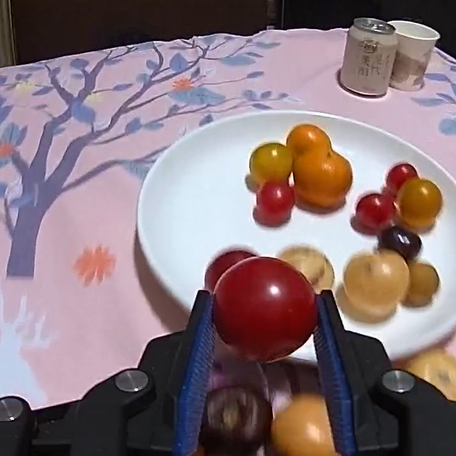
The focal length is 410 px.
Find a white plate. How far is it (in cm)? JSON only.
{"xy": [195, 203], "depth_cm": 31.5}
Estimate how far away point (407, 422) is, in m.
0.06
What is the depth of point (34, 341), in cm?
22.5
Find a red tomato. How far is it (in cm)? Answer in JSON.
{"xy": [262, 300], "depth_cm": 10.5}
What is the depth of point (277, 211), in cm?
30.2
